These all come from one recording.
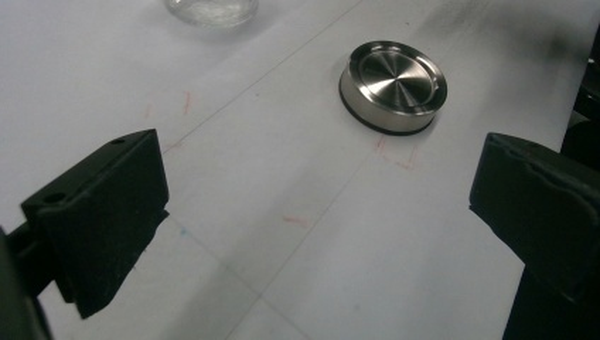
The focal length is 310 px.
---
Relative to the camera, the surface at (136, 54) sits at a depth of 209mm.
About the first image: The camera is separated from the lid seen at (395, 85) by 206mm.
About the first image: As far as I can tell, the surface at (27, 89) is 182mm from the camera.
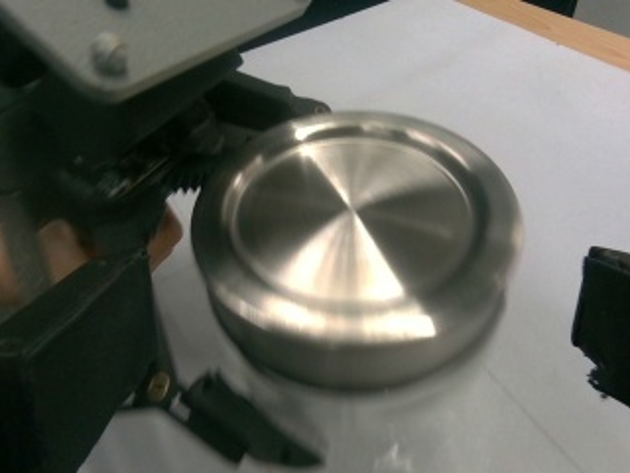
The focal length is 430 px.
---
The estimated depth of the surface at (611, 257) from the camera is 81mm.
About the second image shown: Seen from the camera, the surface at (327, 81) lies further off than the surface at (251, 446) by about 296mm.
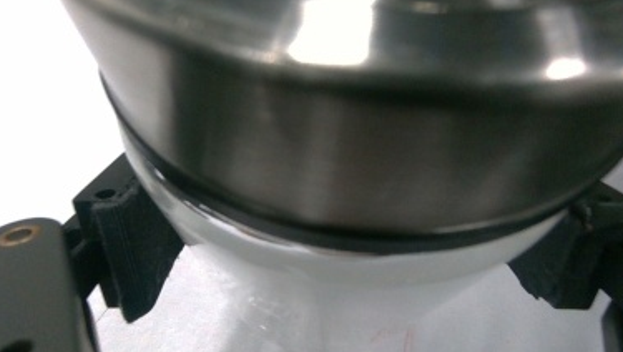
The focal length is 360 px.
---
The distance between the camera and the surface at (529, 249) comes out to 86mm.
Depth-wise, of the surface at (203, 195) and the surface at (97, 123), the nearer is the surface at (203, 195).
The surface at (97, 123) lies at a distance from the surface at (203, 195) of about 162mm.
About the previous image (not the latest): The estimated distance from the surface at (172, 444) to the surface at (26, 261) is 138mm.
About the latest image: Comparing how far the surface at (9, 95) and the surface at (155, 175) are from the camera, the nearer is the surface at (155, 175).
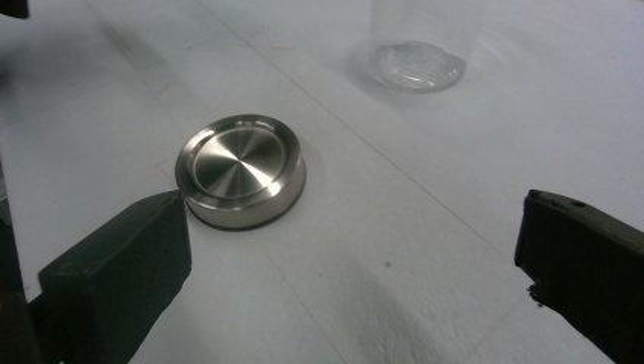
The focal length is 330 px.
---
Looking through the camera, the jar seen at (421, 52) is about 269mm away.
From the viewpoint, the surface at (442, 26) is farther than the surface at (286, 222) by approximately 103mm.
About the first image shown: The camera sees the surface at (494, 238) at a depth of 181mm.
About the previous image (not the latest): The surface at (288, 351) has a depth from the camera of 142mm.
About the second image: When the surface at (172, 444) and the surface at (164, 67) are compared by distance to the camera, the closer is the surface at (164, 67).
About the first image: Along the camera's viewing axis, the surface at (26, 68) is 189mm out.
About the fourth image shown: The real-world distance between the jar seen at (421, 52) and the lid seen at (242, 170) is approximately 182mm.
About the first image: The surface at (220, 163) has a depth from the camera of 177mm.
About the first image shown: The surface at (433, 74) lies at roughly 218mm from the camera.
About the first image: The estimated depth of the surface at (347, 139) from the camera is 200mm.
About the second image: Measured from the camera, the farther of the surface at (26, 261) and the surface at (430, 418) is the surface at (430, 418).
